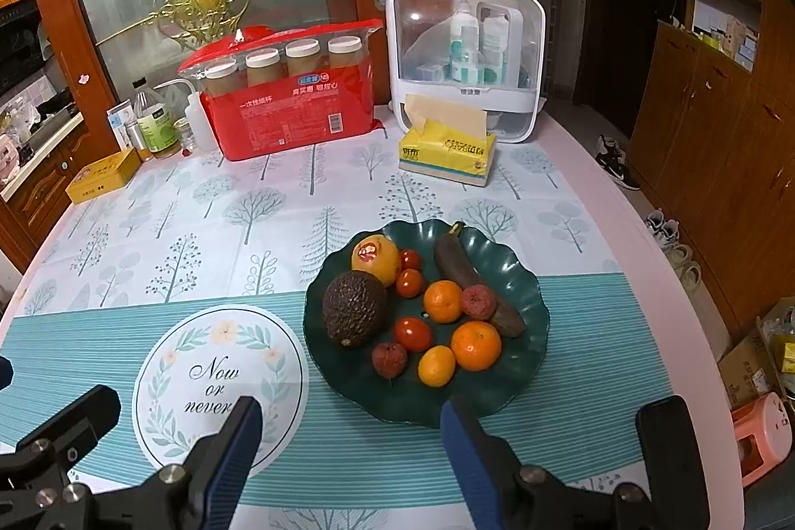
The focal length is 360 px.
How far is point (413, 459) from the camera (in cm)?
28.0
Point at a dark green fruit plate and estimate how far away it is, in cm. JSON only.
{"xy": [403, 398], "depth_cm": 30.1}
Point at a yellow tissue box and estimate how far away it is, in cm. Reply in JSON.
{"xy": [439, 150], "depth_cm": 46.5}
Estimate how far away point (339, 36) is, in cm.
45.1
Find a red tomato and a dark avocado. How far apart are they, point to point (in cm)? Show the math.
Red tomato: pixel (409, 330), depth ≈ 31.6 cm
Dark avocado: pixel (354, 306), depth ≈ 31.0 cm
Difference across the image ≈ 5.4 cm
Depth difference = 31.6 - 31.0 = 0.6 cm
Straight-line distance = √(difference across the image² + depth difference²) = √(5.4² + 0.6²) = 5.4 cm
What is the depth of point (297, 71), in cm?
47.9
